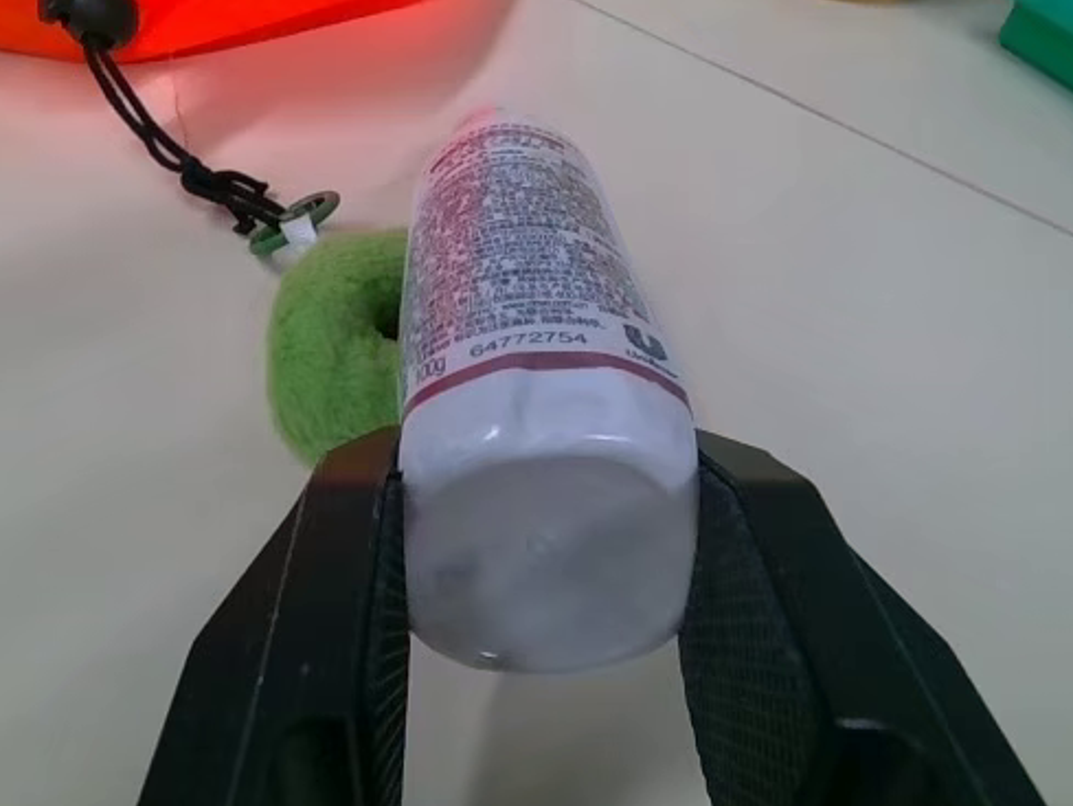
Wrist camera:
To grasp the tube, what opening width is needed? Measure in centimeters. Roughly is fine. 3 centimetres
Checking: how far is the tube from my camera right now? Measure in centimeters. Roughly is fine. 9 centimetres
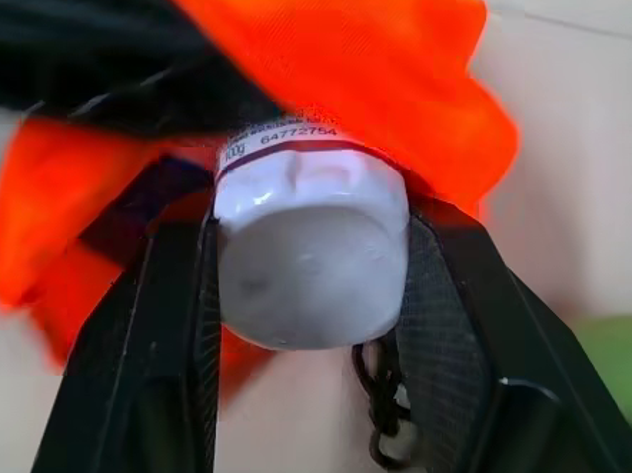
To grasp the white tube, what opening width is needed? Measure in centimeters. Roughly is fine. 3 centimetres
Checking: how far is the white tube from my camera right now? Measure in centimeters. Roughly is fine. 8 centimetres
